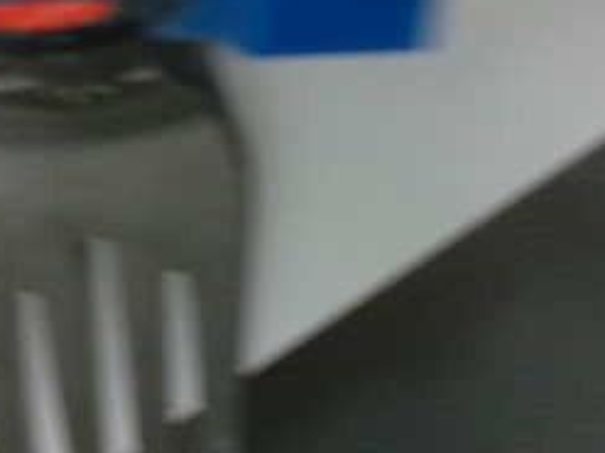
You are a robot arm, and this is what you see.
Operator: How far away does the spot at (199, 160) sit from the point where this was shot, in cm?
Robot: It's 10.1 cm away.
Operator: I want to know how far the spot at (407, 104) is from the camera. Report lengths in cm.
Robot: 10.8 cm or so.
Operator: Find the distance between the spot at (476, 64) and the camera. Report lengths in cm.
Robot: Estimated at 10.6 cm.
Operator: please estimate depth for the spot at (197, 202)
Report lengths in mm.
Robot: Estimated at 105 mm.
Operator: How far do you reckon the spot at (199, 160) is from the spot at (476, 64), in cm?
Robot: Just about 4.1 cm.
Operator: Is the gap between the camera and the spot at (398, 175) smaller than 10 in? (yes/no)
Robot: yes
